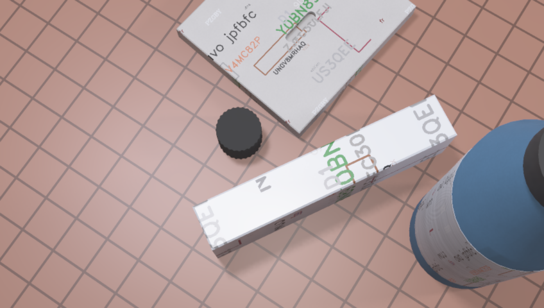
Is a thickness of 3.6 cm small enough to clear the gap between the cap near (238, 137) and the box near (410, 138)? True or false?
False
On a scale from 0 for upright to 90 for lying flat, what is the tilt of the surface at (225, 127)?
90 degrees
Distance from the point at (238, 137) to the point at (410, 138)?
7.9 cm
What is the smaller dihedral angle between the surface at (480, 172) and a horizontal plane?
67 degrees
